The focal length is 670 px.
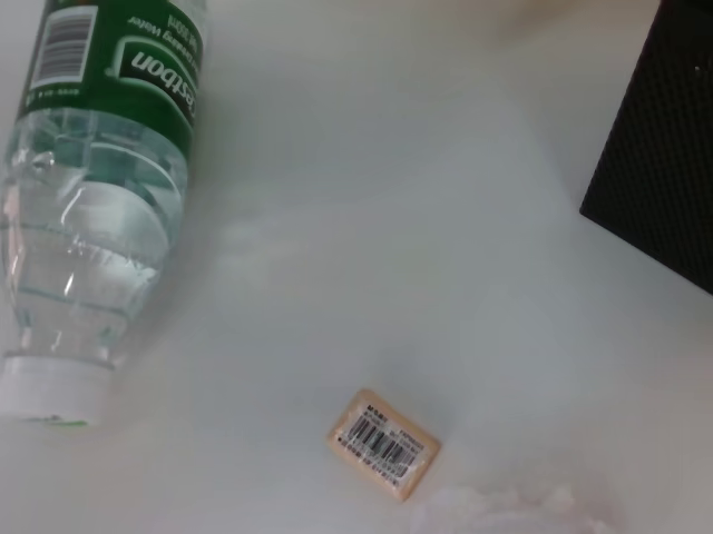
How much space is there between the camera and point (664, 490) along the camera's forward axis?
211mm

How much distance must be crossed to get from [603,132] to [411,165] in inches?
2.91

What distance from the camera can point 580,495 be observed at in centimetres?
21.4

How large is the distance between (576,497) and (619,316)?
63 millimetres

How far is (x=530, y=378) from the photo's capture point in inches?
9.00

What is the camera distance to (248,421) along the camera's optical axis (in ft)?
0.768

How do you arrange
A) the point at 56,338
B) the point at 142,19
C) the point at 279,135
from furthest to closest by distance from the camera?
the point at 279,135 → the point at 142,19 → the point at 56,338

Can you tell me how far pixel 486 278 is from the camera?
9.59 inches

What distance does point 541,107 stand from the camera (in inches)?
10.54

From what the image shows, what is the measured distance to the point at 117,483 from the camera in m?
0.232

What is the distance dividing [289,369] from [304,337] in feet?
0.042

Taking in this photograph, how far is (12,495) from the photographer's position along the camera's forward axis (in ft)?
0.767

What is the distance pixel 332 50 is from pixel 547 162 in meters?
0.104

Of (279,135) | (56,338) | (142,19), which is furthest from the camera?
(279,135)

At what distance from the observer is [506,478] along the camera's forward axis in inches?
8.57

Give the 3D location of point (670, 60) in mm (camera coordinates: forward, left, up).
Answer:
(163, -73, 50)

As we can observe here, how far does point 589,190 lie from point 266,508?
0.153m

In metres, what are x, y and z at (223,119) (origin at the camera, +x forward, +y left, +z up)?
(0.282, 0.059, 0.062)

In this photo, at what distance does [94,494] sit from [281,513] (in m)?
0.065

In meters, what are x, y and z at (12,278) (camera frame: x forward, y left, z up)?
(0.215, 0.111, -0.003)

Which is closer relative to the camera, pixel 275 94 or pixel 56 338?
pixel 56 338

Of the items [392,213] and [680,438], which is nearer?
[680,438]

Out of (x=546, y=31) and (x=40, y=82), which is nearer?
(x=40, y=82)
